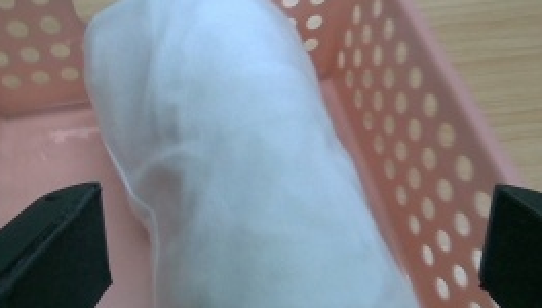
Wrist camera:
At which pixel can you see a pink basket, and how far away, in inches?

<426, 136>, 7 inches

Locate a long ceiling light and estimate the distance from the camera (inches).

I can't tell, because I don't see any long ceiling light.

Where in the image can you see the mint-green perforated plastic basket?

I can't tell, because I don't see any mint-green perforated plastic basket.

